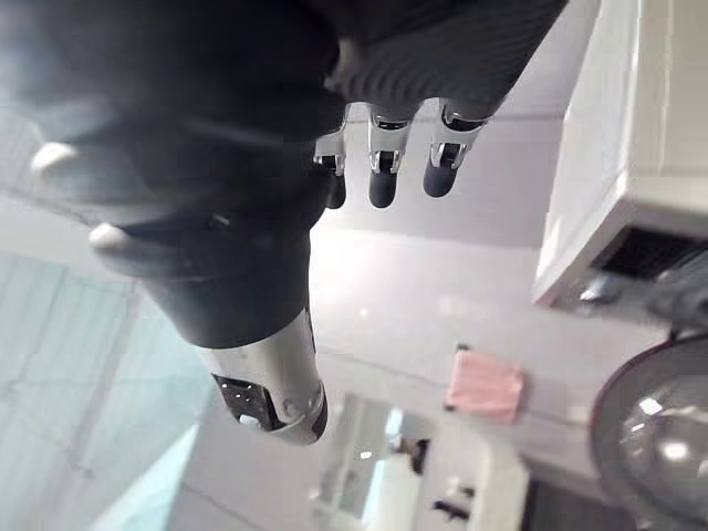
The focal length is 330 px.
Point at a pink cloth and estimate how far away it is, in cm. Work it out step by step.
Position in the image: (485, 386)
Opposite edges: (478, 412), (493, 358)
Size in the image = √((493 − 478)² + (412 − 358)²) = 56 px
Real size ≈ 23.2 cm
Distance = focal length × real size ÷ size in the image = 330 × 23.2 ÷ 56 = 136.7 cm
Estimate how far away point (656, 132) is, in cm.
30.5
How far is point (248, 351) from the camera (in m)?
0.093
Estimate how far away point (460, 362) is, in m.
1.444
